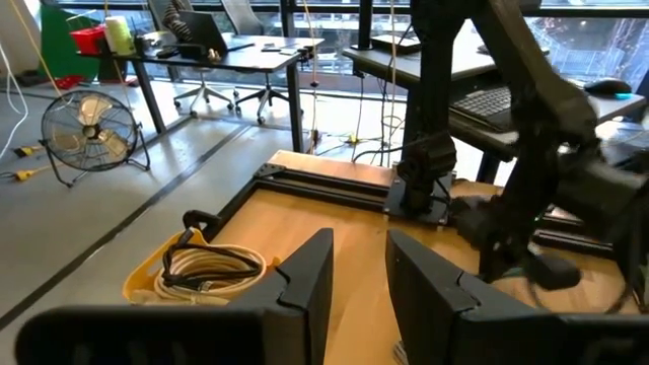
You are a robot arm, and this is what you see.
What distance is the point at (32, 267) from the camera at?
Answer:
1.69 m
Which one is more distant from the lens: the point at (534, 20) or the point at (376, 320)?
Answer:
the point at (534, 20)
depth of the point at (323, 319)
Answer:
0.08 m
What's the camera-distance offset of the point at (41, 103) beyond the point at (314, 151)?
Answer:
1.06 m
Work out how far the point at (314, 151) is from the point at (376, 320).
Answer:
2.11 m
